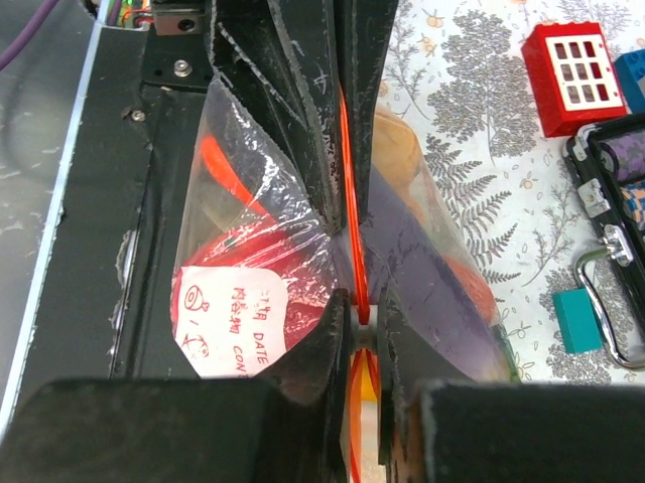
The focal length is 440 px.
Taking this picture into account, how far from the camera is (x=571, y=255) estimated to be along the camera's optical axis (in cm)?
35.8

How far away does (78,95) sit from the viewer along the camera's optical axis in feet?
1.25

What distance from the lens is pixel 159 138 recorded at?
0.37 meters

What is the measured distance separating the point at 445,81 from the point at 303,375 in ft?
1.25

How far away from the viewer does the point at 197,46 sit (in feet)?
1.27

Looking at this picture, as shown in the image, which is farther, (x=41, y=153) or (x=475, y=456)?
(x=41, y=153)

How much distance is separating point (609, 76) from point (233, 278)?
381mm

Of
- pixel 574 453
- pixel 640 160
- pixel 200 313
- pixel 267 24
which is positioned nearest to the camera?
pixel 574 453

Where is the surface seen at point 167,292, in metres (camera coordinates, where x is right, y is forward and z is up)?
(-0.117, 0.345, -0.039)

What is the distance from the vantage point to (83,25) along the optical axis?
0.40 meters

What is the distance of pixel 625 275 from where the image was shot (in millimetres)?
334

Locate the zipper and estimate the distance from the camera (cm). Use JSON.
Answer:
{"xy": [348, 180], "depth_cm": 14.5}

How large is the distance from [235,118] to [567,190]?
0.32m

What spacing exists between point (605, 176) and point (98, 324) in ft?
1.36

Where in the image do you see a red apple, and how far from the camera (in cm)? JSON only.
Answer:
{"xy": [230, 247], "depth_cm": 17.9}

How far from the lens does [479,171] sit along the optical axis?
375 millimetres

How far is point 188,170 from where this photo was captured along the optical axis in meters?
0.37

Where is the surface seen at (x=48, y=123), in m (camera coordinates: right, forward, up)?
(-0.219, 0.375, 0.095)

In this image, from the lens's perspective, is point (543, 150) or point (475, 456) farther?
point (543, 150)
